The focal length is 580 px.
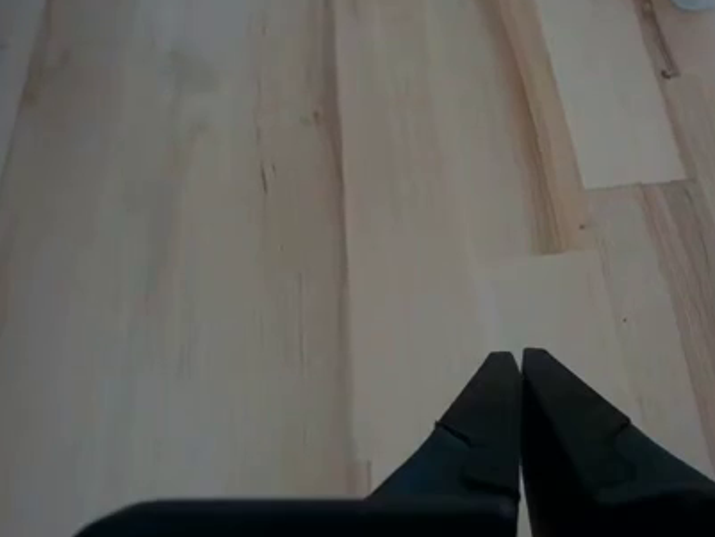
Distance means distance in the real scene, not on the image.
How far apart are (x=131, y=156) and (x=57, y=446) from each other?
116 millimetres

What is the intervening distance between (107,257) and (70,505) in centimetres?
8.8

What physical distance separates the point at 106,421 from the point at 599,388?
166mm

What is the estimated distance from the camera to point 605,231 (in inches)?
8.12

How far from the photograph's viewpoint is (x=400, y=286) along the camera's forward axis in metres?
0.21

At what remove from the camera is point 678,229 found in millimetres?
202

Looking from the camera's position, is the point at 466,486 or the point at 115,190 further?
the point at 115,190

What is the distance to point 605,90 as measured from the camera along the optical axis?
23.3 cm

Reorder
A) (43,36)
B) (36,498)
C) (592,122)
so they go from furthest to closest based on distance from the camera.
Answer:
1. (43,36)
2. (592,122)
3. (36,498)

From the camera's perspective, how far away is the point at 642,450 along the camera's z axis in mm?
62

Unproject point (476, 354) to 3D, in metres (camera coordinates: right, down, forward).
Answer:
(0.041, 0.029, 0.195)

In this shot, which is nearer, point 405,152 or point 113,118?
point 405,152

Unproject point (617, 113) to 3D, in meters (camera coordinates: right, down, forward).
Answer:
(0.108, -0.065, 0.227)

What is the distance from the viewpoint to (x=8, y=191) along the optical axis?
256 mm

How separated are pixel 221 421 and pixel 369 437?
50 millimetres

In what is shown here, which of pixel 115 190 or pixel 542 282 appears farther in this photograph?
pixel 115 190

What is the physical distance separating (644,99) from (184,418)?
0.22 m

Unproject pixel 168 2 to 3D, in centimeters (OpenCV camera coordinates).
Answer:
(-8.8, -12.6, 29.2)

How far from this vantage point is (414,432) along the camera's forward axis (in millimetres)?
187

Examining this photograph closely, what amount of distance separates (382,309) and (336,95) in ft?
0.33

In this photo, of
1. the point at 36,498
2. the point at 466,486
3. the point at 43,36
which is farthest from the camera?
the point at 43,36

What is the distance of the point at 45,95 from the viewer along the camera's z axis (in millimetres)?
276

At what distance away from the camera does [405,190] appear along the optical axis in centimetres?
22.7
